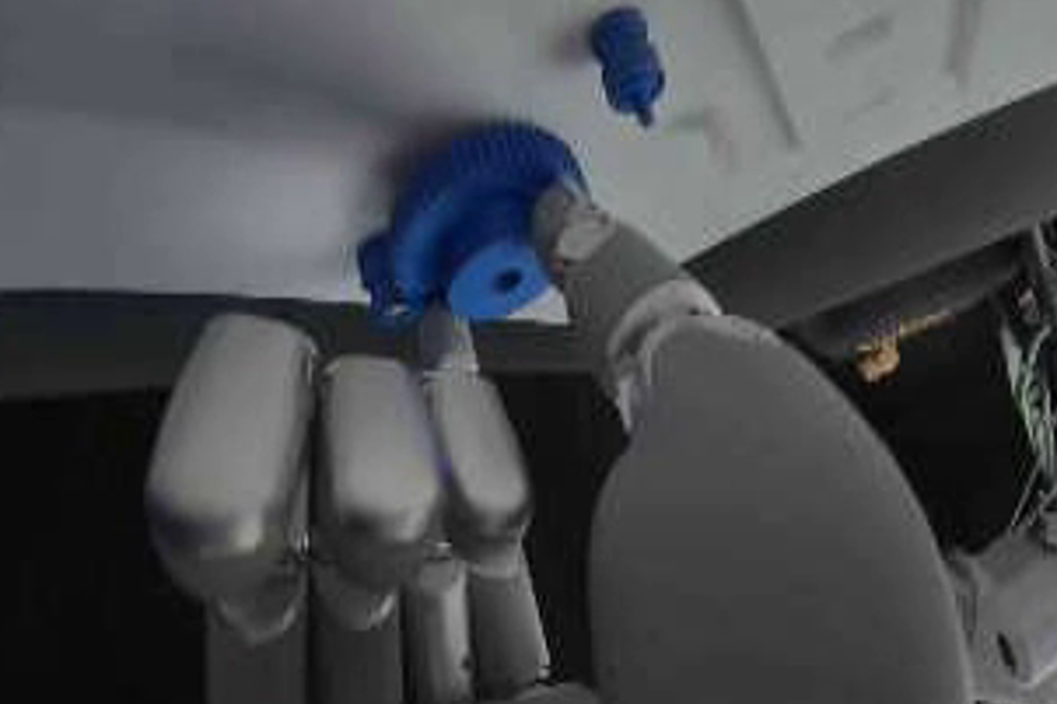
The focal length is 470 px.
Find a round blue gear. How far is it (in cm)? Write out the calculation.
Pixel: (456, 236)
Opposite edges: (426, 306), (548, 131)
Apparent span = √((548 - 426)² + (306 - 131)²) = 213 px
Actual span ≈ 5.5 cm
Depth = focal length × actual span / apparent span = 470 × 5.5 / 213 = 12.1 cm
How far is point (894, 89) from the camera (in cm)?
11.7
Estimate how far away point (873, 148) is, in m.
0.162
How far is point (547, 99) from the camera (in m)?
0.110
